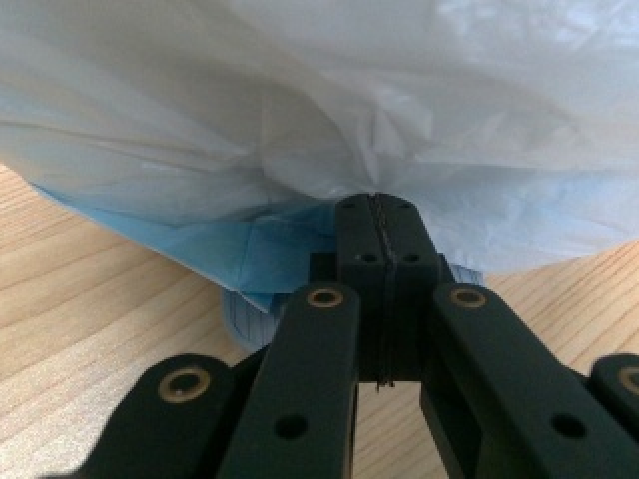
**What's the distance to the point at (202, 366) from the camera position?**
0.064 m

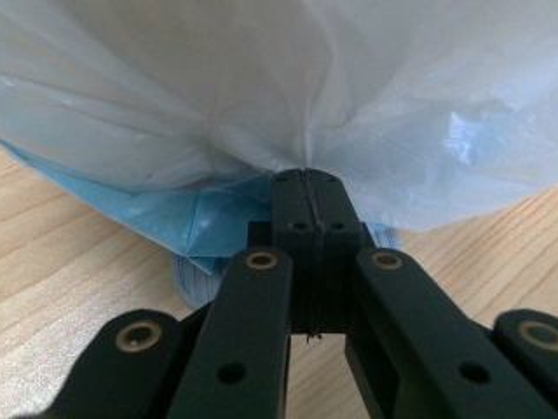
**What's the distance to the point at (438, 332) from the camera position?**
0.055 m

